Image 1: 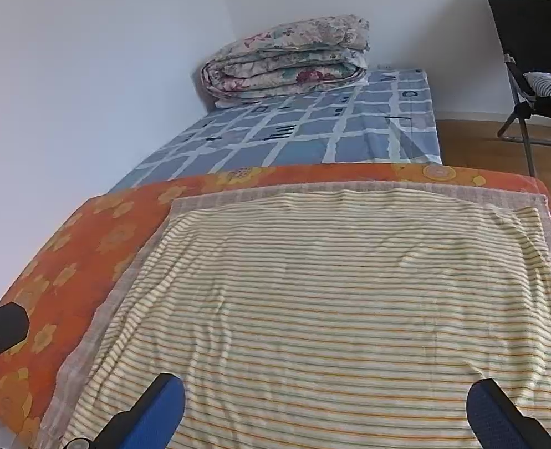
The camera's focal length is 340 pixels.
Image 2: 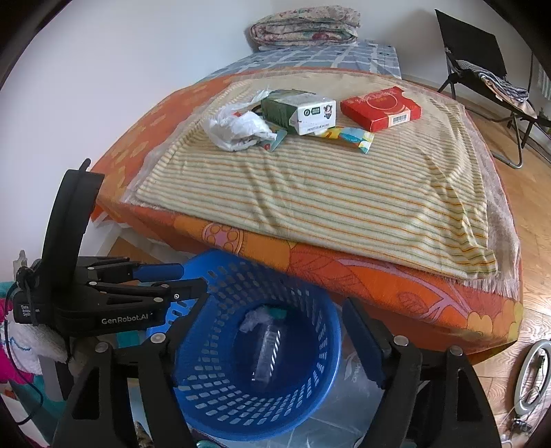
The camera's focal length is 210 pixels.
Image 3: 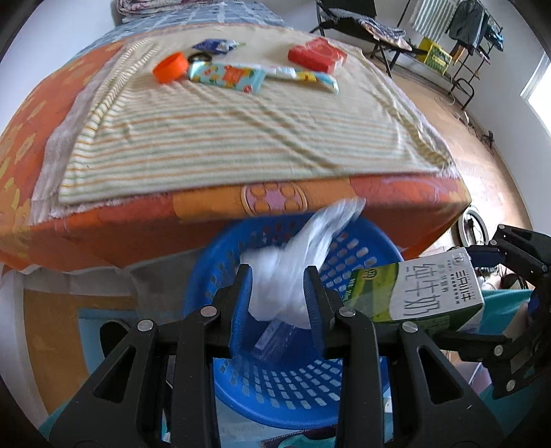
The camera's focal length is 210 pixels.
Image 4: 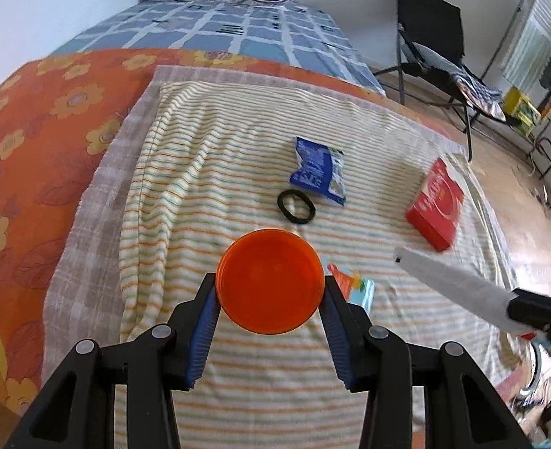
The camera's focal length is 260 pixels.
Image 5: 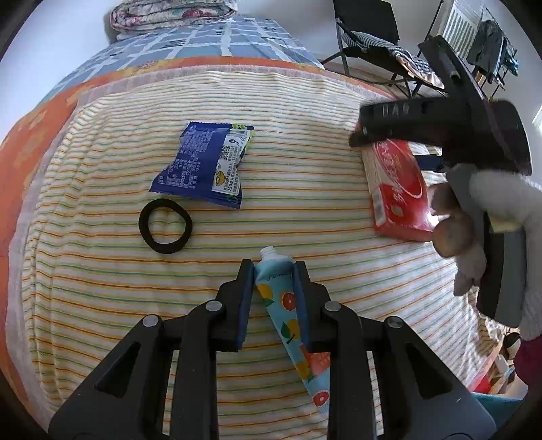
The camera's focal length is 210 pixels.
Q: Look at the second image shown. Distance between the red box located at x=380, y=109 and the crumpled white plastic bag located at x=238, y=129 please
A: It's about 0.22 m.
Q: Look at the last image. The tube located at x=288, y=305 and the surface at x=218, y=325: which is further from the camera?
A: The tube located at x=288, y=305 is deeper.
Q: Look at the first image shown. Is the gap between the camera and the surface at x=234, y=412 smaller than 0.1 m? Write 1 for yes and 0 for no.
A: 0
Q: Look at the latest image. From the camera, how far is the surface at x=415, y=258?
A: The camera is 0.15 m from the surface at x=415, y=258.
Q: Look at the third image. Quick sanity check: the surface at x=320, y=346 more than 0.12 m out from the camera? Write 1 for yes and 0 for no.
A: 0
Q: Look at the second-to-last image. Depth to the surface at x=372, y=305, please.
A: It's about 0.23 m away.
